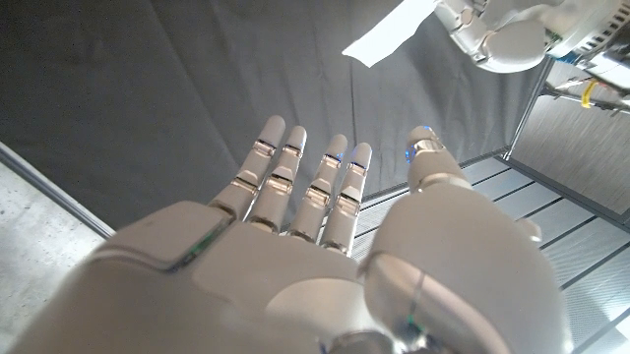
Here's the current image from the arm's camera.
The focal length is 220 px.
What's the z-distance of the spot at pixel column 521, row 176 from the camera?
I'd say 181.1 cm.
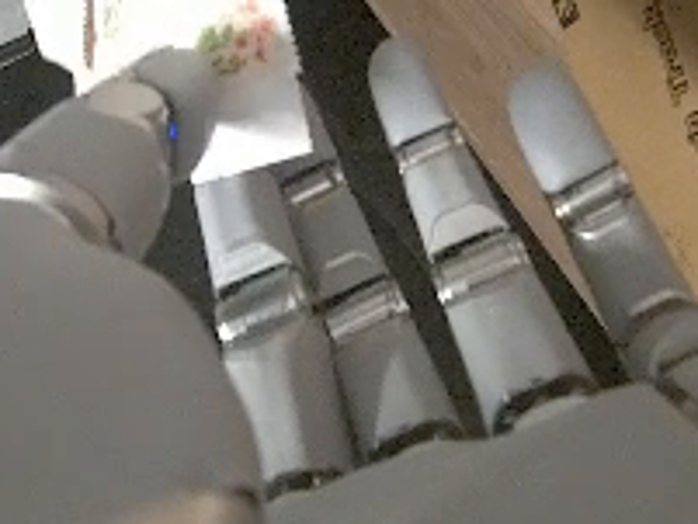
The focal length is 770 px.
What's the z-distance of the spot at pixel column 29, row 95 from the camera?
I'd say 83.0 cm.
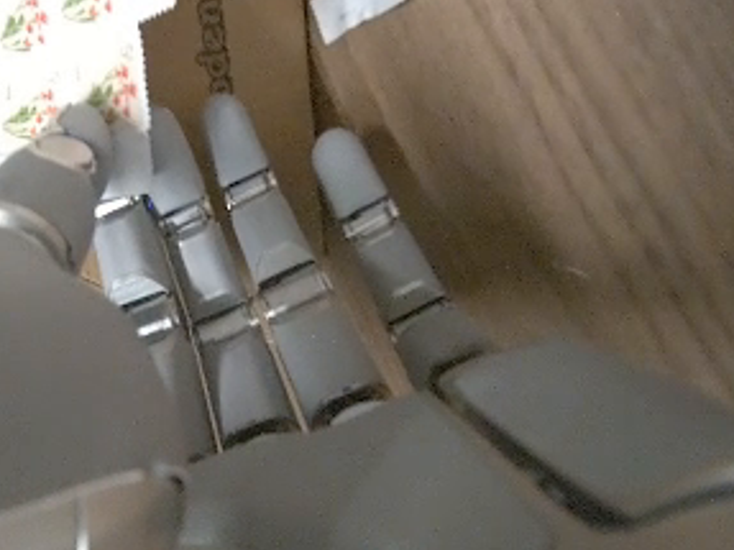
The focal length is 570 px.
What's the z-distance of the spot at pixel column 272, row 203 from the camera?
I'd say 13.6 cm.
